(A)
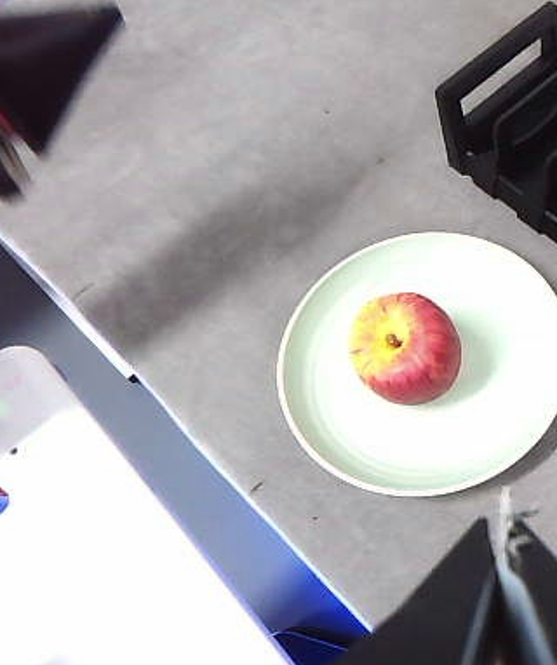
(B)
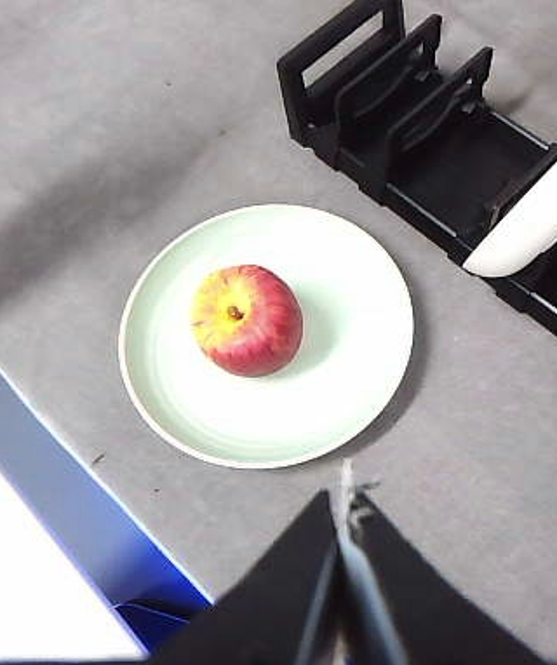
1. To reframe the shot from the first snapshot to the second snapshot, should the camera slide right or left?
right
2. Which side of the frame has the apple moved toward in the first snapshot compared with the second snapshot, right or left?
right
